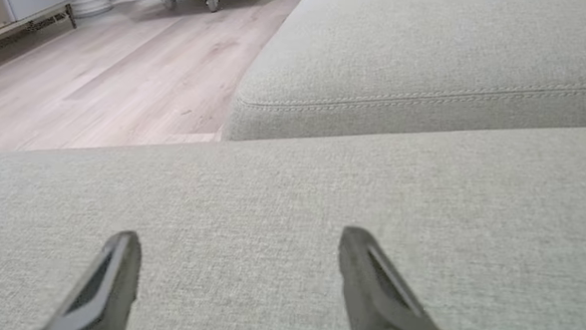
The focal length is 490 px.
**What is the depth value of the surface at (198, 152) (centimeters)?**
35.5 centimeters

**In this picture, how far from the camera is the surface at (483, 151) (centimeters)?**
29.8 centimeters

**How much more distant than the surface at (576, 318) is the surface at (195, 47) (centimeters)?**
185.6 centimeters

